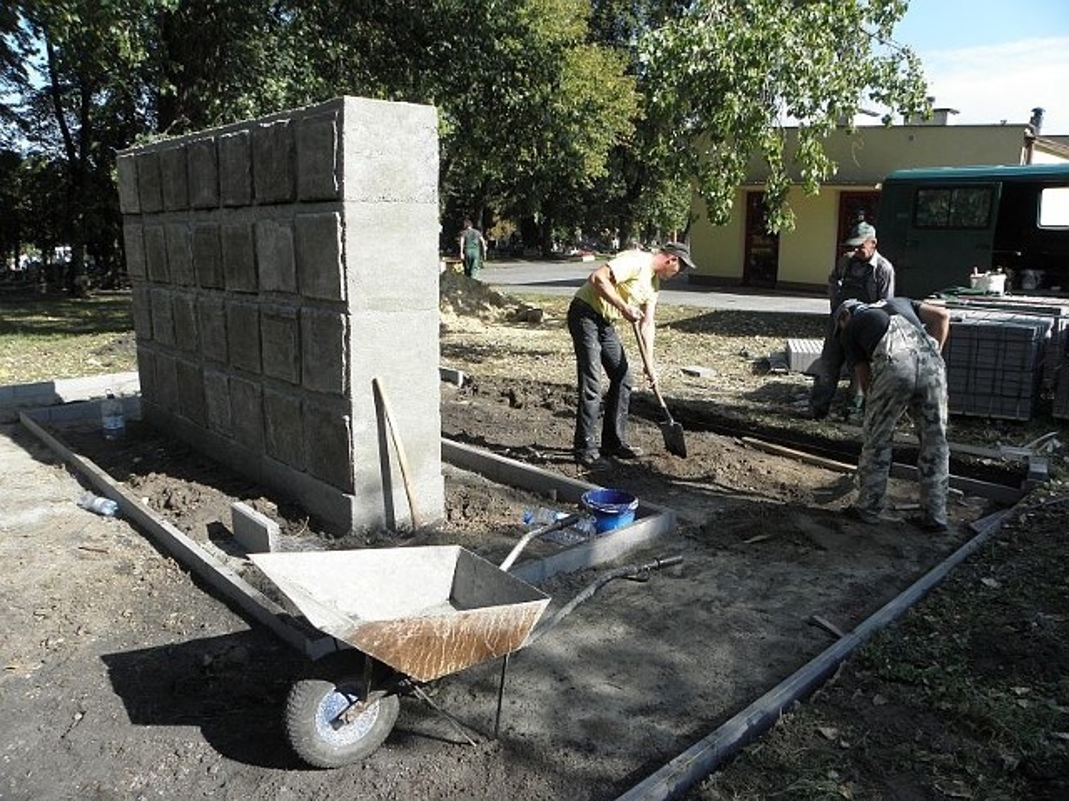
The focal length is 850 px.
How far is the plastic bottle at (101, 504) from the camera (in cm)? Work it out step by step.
Opposite edges: (80, 498), (118, 511)
True span ≈ 26.7 cm
Span in the image = √((118 - 80)² + (511 - 498)²) = 40 px
Distance = focal length × true span / span in the image = 850 × 26.7 / 40 = 567.4 cm
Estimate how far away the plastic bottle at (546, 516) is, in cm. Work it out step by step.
Opposite edges: (522, 518), (570, 514)
True span ≈ 29.3 cm
Span in the image = √((570 - 522)² + (518 - 514)²) = 48 px
Distance = focal length × true span / span in the image = 850 × 29.3 / 48 = 518.9 cm
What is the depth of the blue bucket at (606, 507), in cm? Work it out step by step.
Opposite edges: (581, 505), (639, 505)
True span ≈ 33.9 cm
Span in the image = 639 - 581 = 58 px
Distance = focal length × true span / span in the image = 850 × 33.9 / 58 = 496.8 cm
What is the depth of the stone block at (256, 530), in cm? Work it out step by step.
Opposite edges: (248, 504), (248, 554)
True span ≈ 27.3 cm
Span in the image = 554 - 504 = 50 px
Distance = focal length × true span / span in the image = 850 × 27.3 / 50 = 464.1 cm
